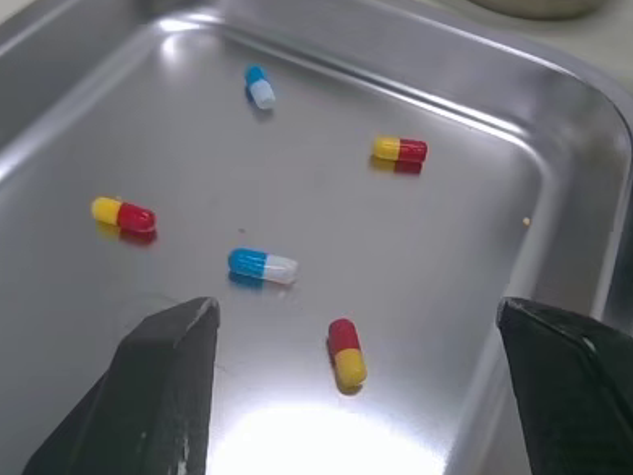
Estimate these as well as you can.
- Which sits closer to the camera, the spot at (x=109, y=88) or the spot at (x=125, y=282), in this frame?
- the spot at (x=125, y=282)
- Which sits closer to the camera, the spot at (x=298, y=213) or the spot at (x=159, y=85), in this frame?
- the spot at (x=298, y=213)
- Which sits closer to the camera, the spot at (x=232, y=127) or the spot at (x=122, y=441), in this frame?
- the spot at (x=122, y=441)
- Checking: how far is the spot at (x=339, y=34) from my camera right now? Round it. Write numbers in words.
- ten inches
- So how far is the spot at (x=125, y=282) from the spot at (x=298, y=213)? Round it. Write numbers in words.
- two inches
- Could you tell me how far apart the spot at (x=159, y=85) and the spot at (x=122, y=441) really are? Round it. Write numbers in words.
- eight inches
